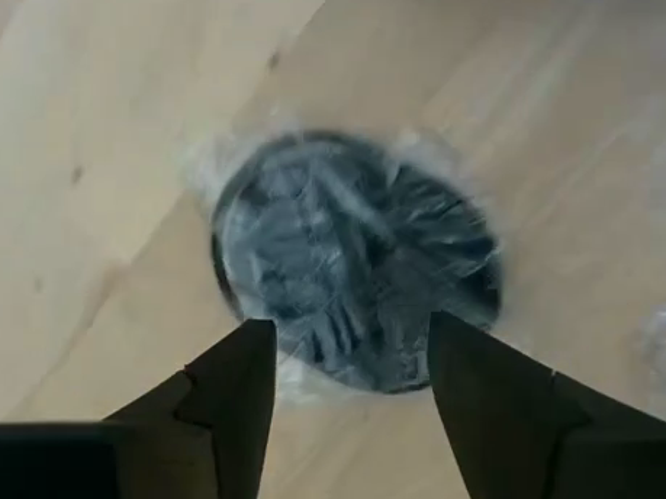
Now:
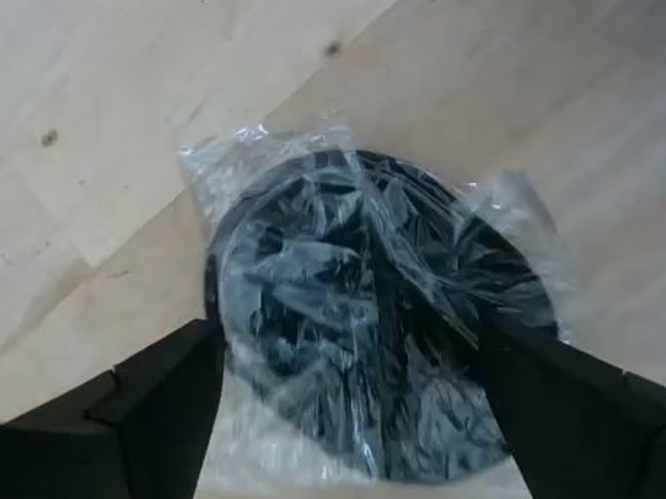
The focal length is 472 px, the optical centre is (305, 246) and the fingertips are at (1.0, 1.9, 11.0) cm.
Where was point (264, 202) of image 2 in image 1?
[244, 185]
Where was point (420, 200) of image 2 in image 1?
[359, 160]
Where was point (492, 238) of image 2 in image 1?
[421, 177]
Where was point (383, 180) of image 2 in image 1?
[328, 152]
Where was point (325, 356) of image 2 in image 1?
[308, 291]
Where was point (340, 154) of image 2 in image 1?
[292, 139]
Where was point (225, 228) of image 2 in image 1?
[216, 208]
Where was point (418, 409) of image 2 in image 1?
[389, 324]
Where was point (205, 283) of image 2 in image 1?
[213, 258]
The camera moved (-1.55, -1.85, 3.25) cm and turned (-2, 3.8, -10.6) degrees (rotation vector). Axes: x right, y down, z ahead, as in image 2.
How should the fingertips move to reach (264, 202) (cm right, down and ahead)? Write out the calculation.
Same point in image 1: (244, 185)
Lens distortion: small
With the camera's turn undone = (244, 185) rotated by (2, -3.8, 10.6) degrees = (226, 154)
Disparity in y = 154 − 202 = -48 px
Pixels from centre = 154 − 246 = -92 px
Depth = (focal length × move down − pixels from centre × move ahead) / disparity = (472 × (-1.85) − (-92) × 3.25) / (-48) = (-873.2 − (-299)) / (-48) = -574.2 / (-48) = 12.0 cm
Right of the camera = (x − centre x) × depth / focal length = (264 − 305) × 12.0 / 472 = -1.0 cm
Down from the camera = (y − centre y) × depth / focal length = (202 − 246) × 12.0 / 472 = -1.1 cm
Offset = (right, down, depth) − fingertips = (-1.0, -1.1, 12.0) − (1.0, 1.9, 11.0) = (-2.0, -3.0, 1.0) cm
Between the fingers? no
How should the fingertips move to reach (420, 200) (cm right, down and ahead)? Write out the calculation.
Same point in image 1: (359, 160)
Lens distortion: small
With the camera's turn undone = (359, 160) rotated by (2, -3.8, 10.6) degrees = (344, 152)
Disparity in x = 344 − 420 = -76 px
Pixels from centre = 344 − 305 = 39 px
Depth = (focal length × move right − pixels from centre × move ahead) / disparity = (472 × (-1.55) − 39 × 3.25) / (-76) = (-731.6 − 126.75) / (-76) = -858.35 / (-76) = 11.3 cm
Right of the camera = (x − centre x) × depth / focal length = (420 − 305) × 11.3 / 472 = 2.8 cm
Down from the camera = (y − centre y) × depth / focal length = (200 − 246) × 11.3 / 472 = -1.1 cm
Offset = (right, down, depth) − fingertips = (2.8, -1.1, 11.3) − (1.0, 1.9, 11.0) = (1.8, -3.0, 0.3) cm
Between the fingers? no
